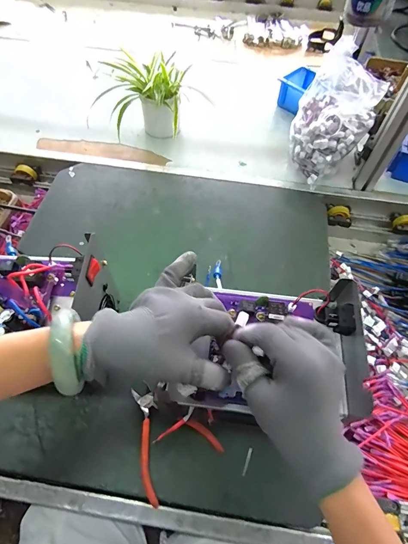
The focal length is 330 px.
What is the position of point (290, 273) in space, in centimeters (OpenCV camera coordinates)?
(16.4, 0.2, 61.5)

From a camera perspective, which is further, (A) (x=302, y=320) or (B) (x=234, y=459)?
(B) (x=234, y=459)

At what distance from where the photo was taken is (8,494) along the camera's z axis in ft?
1.393

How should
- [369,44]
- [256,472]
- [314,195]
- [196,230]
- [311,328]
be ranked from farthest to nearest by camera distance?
[369,44], [314,195], [196,230], [256,472], [311,328]

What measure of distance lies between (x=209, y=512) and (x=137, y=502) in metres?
0.094

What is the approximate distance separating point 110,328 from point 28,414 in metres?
0.317

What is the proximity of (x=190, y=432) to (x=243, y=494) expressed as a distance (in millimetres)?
102

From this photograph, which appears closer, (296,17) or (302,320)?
(302,320)

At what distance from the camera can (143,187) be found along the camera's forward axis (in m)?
0.715

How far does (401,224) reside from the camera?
0.723 metres

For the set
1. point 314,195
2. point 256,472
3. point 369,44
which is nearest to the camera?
point 256,472

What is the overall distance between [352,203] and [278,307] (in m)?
0.491

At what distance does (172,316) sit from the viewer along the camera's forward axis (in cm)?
28.3

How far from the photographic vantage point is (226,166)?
0.764m

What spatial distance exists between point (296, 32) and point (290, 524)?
1606 millimetres

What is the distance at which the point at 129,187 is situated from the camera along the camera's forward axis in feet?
2.327

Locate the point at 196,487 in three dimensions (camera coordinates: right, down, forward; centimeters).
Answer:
(-1.0, 28.7, 43.6)

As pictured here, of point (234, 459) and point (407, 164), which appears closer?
point (234, 459)

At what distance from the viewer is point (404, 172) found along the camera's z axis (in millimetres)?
728

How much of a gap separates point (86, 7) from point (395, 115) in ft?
4.603

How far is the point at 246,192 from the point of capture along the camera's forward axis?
716mm

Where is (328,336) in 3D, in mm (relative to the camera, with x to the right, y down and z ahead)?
(119, 62, 313)

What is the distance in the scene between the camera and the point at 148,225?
0.650m
